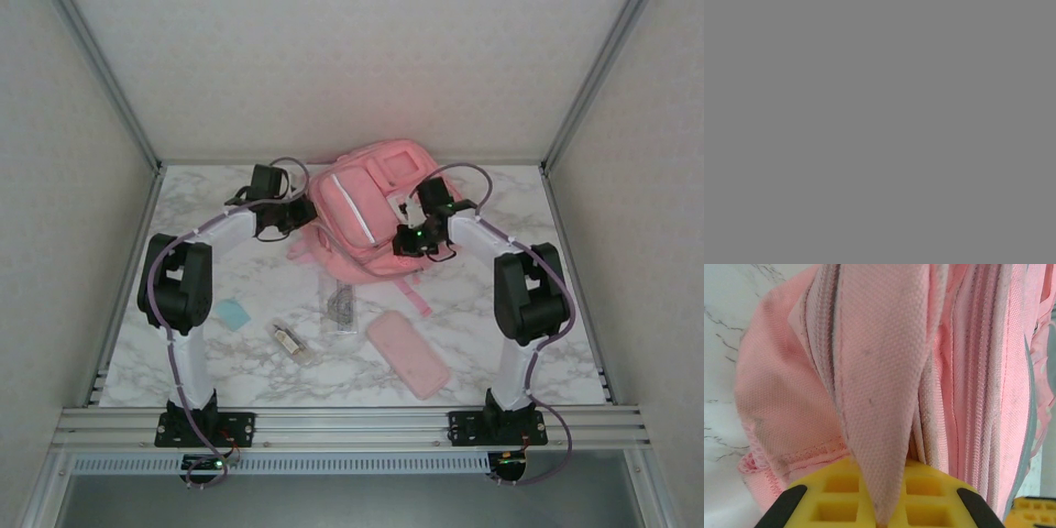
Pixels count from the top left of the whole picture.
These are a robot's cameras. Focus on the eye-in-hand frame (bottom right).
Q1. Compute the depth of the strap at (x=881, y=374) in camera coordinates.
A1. 5.7 cm

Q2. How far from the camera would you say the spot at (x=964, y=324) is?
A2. 7.7 cm

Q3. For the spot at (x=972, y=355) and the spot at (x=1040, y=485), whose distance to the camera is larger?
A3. the spot at (x=1040, y=485)

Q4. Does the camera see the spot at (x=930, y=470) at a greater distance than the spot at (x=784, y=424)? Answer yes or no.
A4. no

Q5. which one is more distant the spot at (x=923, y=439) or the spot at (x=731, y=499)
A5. the spot at (x=731, y=499)

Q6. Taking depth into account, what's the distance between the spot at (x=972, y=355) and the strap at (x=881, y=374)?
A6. 4.0 cm

